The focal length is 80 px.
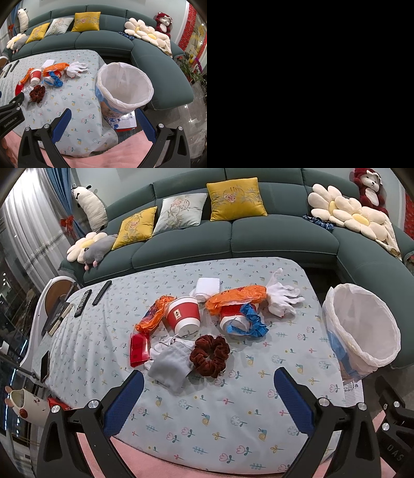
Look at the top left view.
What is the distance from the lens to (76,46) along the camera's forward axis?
2.611 feet

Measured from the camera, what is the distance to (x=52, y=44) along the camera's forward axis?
736mm

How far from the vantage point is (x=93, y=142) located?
201 millimetres

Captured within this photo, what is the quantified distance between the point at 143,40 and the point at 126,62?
1.529ft

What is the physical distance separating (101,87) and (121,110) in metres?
0.124

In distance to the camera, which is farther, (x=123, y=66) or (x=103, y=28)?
(x=103, y=28)

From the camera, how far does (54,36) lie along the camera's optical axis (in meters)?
0.809

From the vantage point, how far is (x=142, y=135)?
211 millimetres

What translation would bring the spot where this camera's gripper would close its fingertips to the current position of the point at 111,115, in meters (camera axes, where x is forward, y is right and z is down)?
(0.307, 0.039, 0.129)

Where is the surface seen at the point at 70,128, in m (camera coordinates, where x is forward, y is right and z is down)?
(0.217, -0.106, 0.132)

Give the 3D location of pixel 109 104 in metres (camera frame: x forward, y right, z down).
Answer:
(0.297, 0.020, 0.065)

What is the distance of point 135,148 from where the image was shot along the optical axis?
175 mm

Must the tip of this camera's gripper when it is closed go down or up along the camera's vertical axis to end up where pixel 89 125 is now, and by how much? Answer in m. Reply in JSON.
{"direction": "down", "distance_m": 0.085}

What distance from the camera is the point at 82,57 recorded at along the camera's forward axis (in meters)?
0.449

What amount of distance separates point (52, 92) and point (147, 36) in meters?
1.391

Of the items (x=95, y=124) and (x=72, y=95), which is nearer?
(x=95, y=124)

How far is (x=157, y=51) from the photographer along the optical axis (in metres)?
0.770

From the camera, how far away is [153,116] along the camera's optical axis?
72.5cm

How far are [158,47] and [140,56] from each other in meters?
0.534

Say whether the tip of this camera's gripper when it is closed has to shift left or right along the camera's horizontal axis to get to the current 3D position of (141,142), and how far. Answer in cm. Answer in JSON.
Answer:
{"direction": "right", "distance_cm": 11.6}

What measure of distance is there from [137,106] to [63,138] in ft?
0.886

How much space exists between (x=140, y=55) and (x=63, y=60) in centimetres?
68.5

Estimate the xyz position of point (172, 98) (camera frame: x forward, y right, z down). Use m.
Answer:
(0.429, 0.504, 0.087)

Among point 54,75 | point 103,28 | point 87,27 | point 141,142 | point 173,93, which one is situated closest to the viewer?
point 141,142

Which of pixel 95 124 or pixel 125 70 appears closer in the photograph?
pixel 95 124

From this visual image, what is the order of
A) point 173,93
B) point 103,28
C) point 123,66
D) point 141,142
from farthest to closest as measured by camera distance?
point 103,28 → point 173,93 → point 123,66 → point 141,142

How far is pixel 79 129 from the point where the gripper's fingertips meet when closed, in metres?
0.155
